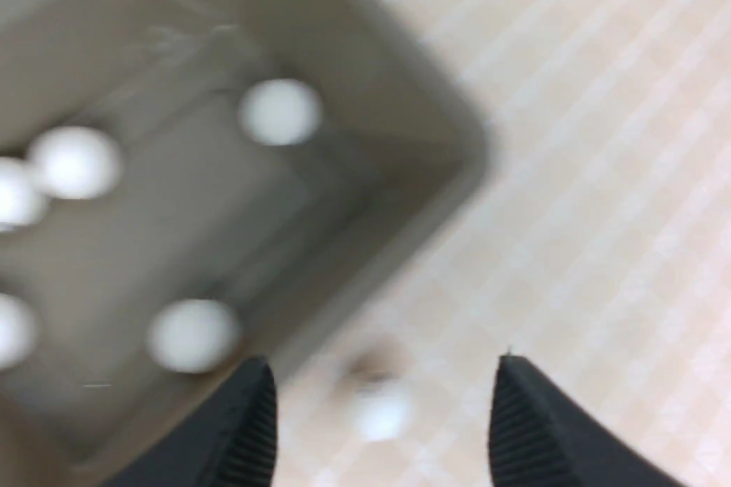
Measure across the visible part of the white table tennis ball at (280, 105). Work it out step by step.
Physical size ≈ 3.9 cm
Edge pixels: (280, 79), (280, 145)
Apparent size = 145 - 79 = 66 px
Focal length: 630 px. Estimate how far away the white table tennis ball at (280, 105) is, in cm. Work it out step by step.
Depth = focal length × physical size / apparent size = 630 × 3.9 / 66 = 37.2 cm
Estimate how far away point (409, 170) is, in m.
0.40
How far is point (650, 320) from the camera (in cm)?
45.2
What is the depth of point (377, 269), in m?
0.31
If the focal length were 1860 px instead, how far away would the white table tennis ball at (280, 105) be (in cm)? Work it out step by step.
Depth = focal length × physical size / apparent size = 1860 × 3.9 / 66 = 109.9 cm
